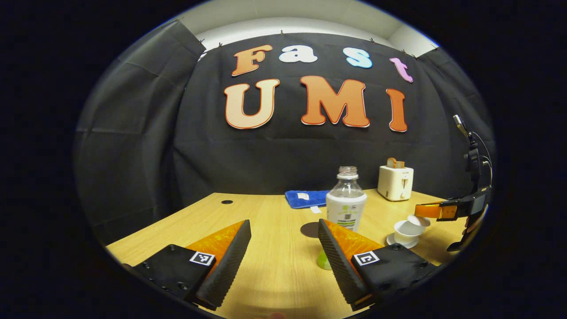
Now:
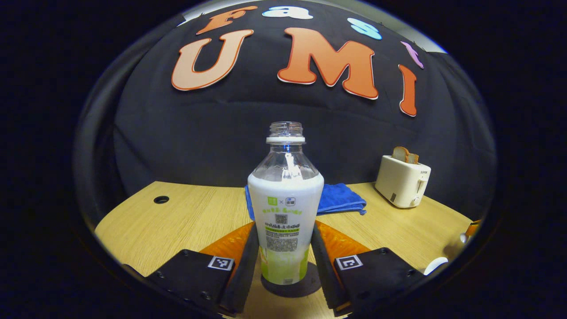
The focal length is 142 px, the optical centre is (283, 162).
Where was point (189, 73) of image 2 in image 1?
[240, 115]
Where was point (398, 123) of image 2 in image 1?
[390, 140]
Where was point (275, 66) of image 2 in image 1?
[299, 112]
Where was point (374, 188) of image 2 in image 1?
[376, 189]
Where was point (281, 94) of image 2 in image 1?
[305, 132]
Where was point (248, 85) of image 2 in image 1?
[283, 128]
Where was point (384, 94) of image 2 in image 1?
[374, 120]
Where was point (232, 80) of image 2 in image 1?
[273, 123]
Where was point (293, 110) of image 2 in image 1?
[313, 143]
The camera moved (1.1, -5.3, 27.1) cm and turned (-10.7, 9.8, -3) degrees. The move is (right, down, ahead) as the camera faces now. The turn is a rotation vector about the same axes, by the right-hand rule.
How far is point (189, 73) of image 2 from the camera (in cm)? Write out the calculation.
In image 1: (240, 115)
Lens distortion: too large to triangulate
Depth ≈ 33.3 cm
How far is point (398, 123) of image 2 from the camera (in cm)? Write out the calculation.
In image 1: (390, 140)
Lens distortion: too large to triangulate
Depth ≈ 48.4 cm
